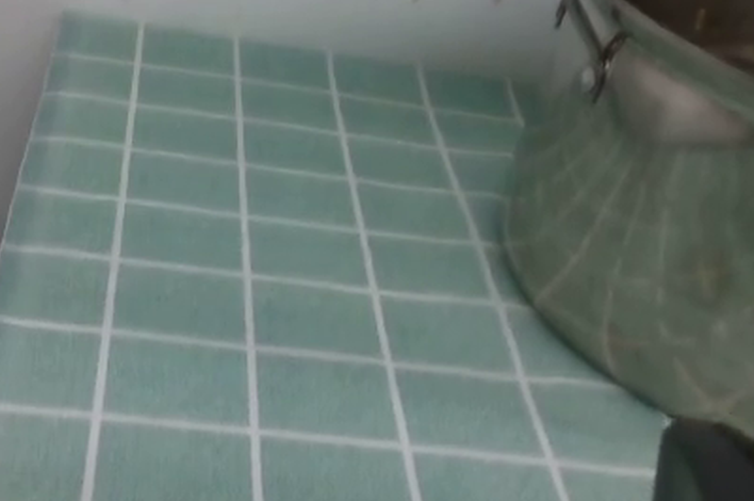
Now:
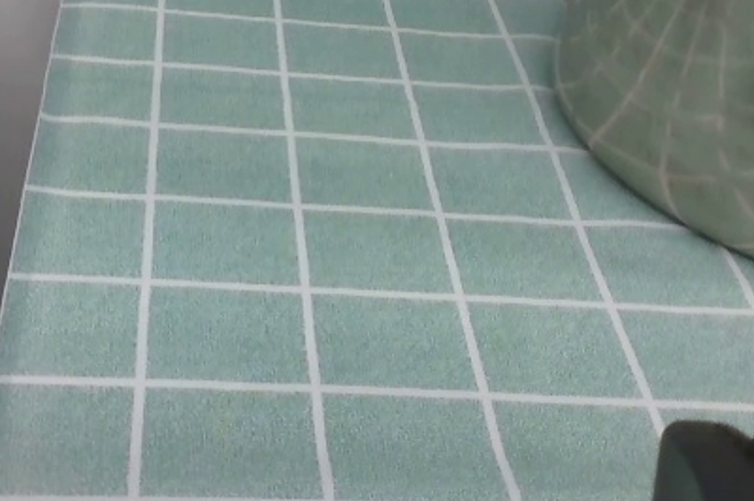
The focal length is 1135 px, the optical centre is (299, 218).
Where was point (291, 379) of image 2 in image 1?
out of view
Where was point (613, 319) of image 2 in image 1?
[554, 476]
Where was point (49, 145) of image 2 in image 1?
[10, 275]
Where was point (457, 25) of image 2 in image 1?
[412, 179]
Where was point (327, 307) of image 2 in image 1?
[274, 451]
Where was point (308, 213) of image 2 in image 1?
[261, 355]
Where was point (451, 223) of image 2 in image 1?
[399, 372]
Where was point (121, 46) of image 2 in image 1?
[87, 180]
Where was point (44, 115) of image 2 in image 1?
[6, 245]
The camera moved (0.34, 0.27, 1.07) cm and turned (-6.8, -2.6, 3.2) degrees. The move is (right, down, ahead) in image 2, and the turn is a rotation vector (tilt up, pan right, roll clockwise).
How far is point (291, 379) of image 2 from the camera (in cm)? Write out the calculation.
Same point in image 1: out of view, so can't triangulate
Depth by eye ≈ 32.5 cm
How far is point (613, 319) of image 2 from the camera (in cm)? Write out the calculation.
Same point in image 1: (554, 476)
Lens distortion: small
Without the rotation = (554, 476) rotated by (6.8, 2.6, -3.2) degrees = (614, 324)
Shift in y = 324 - 319 = 5 px, too small to triangulate
Depth by eye ≈ 35.9 cm
